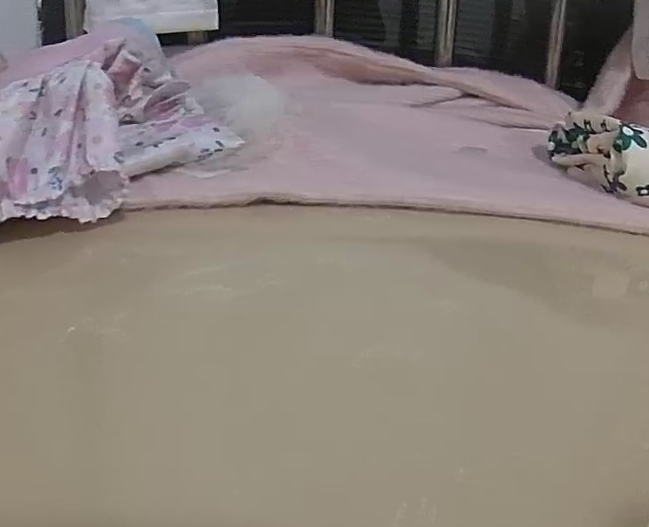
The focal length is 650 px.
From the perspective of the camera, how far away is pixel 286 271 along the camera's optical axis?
32.2 cm

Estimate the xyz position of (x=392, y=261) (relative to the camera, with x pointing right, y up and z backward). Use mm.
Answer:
(35, 2, -342)

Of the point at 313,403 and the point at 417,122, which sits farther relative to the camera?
the point at 417,122

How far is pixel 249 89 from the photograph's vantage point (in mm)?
464

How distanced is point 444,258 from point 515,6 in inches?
19.56

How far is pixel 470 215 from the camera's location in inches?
16.39

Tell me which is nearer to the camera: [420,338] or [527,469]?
[527,469]

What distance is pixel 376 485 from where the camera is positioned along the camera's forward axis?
0.192 m

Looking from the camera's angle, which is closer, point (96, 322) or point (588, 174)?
point (96, 322)

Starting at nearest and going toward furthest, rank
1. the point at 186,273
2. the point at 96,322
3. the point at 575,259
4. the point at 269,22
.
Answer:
1. the point at 96,322
2. the point at 186,273
3. the point at 575,259
4. the point at 269,22

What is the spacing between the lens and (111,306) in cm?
28.3

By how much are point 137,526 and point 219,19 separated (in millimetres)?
585

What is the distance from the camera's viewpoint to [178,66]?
1.937ft

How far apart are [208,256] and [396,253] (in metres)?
0.099

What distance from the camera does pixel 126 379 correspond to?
0.768 feet

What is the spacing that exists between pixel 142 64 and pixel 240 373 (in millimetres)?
284

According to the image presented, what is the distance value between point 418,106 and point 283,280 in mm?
376

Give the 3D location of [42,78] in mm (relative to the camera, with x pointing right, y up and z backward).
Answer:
(-168, 123, -367)

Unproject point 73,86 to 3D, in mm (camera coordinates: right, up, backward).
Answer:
(-142, 111, -357)

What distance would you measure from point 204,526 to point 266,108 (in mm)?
332

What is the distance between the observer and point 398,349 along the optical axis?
0.871 feet

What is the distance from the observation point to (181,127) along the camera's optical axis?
420 millimetres

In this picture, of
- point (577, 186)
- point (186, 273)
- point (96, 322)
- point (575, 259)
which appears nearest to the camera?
point (96, 322)
